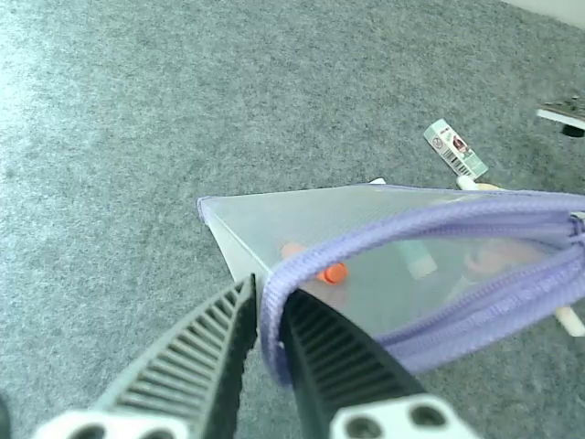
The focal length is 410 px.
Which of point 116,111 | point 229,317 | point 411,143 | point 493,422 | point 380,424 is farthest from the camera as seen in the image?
point 411,143

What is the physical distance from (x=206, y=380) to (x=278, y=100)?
0.29m

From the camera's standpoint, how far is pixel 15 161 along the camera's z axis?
29.5 centimetres

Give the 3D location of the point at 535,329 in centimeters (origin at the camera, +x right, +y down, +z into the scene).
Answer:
(18.5, 8.3, 31.3)

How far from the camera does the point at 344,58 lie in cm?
37.9

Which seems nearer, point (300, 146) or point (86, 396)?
point (86, 396)

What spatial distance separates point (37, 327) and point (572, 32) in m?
0.57

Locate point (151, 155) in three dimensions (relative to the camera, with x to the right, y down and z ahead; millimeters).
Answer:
(-106, -49, 314)

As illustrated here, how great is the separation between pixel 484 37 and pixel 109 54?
35.7 cm

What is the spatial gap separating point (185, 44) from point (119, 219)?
0.543 ft

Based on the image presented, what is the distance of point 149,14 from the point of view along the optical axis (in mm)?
361

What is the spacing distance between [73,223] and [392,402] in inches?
10.61

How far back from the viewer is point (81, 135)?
310 millimetres

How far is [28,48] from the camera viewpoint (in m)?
0.33

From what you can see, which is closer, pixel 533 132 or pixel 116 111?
pixel 116 111

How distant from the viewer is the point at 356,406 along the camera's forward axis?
0.08 metres

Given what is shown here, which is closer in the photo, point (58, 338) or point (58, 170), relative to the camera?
point (58, 338)

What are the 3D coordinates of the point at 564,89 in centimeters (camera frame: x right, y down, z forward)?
(27.2, -13.0, 41.2)

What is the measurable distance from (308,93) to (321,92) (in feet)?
0.04

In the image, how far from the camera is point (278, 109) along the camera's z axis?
0.35 metres

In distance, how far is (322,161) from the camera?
1.104 feet

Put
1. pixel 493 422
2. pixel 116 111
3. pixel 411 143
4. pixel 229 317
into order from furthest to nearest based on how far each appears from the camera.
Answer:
pixel 411 143
pixel 116 111
pixel 493 422
pixel 229 317

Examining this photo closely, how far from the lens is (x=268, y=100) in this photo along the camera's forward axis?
34.9 centimetres
